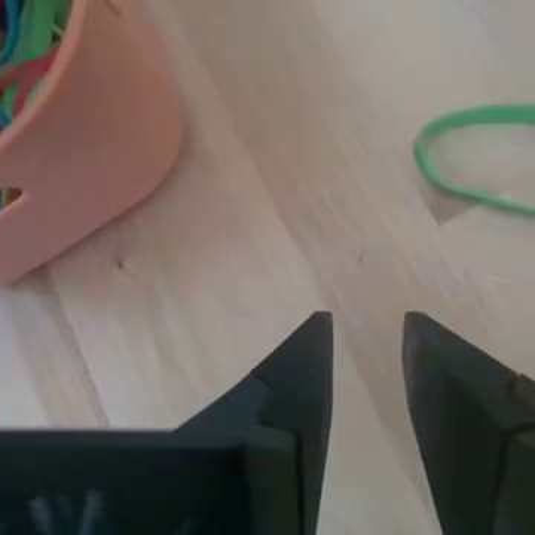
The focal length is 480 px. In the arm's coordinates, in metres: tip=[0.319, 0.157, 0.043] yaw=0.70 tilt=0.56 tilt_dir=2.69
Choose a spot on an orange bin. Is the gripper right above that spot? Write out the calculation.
Orange bin: pixel (85, 150)
Going straight down, the gripper lands at: (390, 344)
Gap right in the picture ≈ -0.073 m
Gap up in the picture ≈ 0.051 m
Picture right, in the arm's axes = (cos(yaw), sin(yaw)) = (cos(0.70), sin(0.70)) = (0.765, 0.644)
Picture up, in the arm's axes = (-sin(yaw), cos(yaw)) = (-0.644, 0.765)
Move = gap right · picture right + gap up · picture up = -0.073 · (0.765, 0.644) + 0.051 · (-0.644, 0.765) = (-0.089, -0.008) m
Goal = tip + move = (0.319, 0.157) + (-0.089, -0.008) = (0.230, 0.149) m
Length of the move = √((-0.089)² + (-0.008)²) = 0.089 m
Lined up (within 0.02 m)? 0.089 ≥ 0.02, so no
